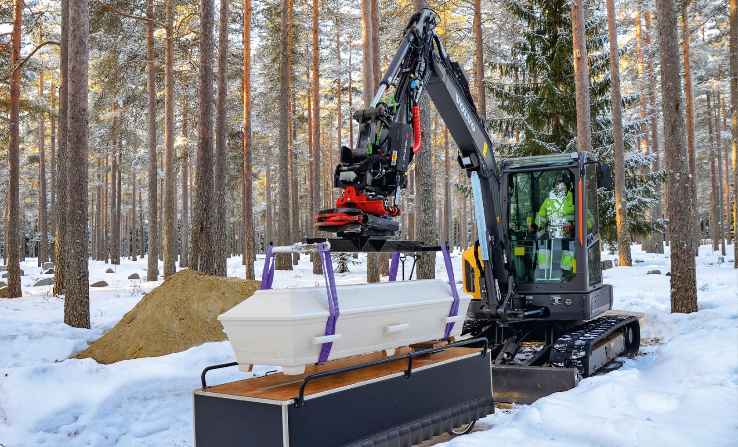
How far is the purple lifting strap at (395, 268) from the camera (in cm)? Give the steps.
Edges: (396, 252), (392, 281)
Physical size: about 30.5 cm
Apparent size = sqrt((396 - 392)^2 + (281 - 252)^2) = 29 px
Focal length: about 540 px
Distance from the camera = focal length * physical size / apparent size = 540 * 30.5 / 29 = 567.9 cm
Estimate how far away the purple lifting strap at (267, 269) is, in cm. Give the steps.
Edges: (272, 244), (265, 289)
Physical size: about 35.2 cm
Apparent size = sqrt((272 - 265)^2 + (289 - 244)^2) = 46 px
Distance from the camera = focal length * physical size / apparent size = 540 * 35.2 / 46 = 413.2 cm
